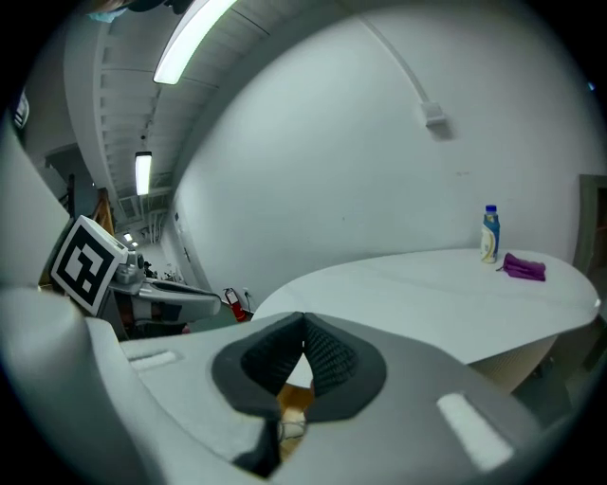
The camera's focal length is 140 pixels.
Prompt: Depth to pixel 290,226, please. (in inches)
Response: 36.2 inches

Prompt: Depth to pixel 294,364, please. (in inches)
Response: 3.5 inches

Prompt: Depth to pixel 254,127, please. (in inches)
Response: 32.8 inches

